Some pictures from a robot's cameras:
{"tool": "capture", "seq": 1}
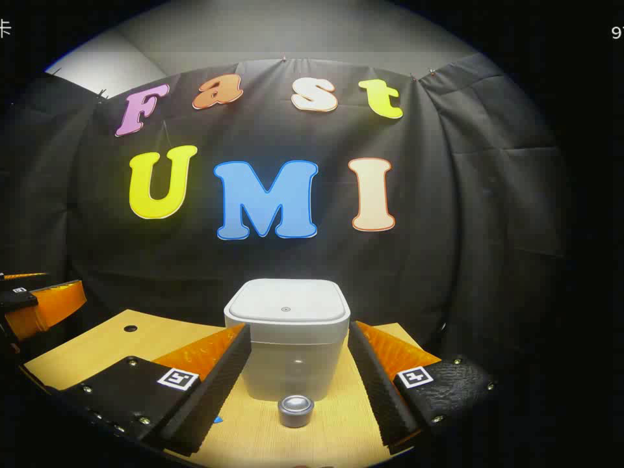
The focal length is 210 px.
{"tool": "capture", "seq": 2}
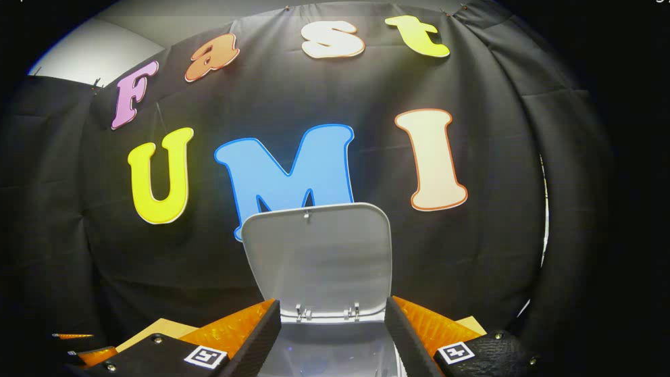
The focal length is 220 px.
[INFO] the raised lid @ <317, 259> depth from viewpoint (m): 0.262
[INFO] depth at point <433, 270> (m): 0.526
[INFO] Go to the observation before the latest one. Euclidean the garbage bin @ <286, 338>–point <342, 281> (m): 0.489
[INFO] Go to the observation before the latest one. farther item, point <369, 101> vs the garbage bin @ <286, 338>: point <369, 101>
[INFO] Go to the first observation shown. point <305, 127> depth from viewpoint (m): 0.669
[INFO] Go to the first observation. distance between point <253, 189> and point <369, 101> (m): 0.648
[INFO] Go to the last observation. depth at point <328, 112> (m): 0.520
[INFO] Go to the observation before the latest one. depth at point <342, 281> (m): 0.739
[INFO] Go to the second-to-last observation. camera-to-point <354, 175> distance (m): 0.722
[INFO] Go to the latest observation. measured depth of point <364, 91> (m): 0.524
